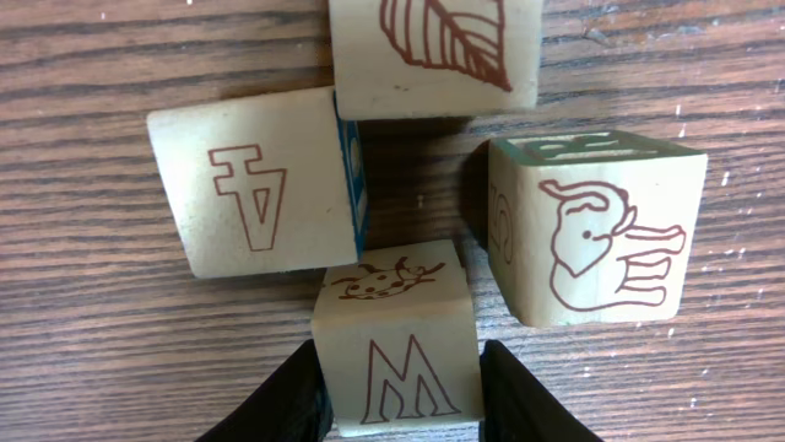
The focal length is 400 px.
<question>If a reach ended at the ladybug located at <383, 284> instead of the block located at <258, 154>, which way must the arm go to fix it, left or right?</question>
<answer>left</answer>
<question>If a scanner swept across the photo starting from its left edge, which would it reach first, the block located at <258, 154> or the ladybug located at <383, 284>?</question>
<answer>the block</answer>
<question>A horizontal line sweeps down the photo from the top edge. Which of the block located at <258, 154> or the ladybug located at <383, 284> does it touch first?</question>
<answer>the block</answer>
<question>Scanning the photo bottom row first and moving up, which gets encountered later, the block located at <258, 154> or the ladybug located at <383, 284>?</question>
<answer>the block</answer>
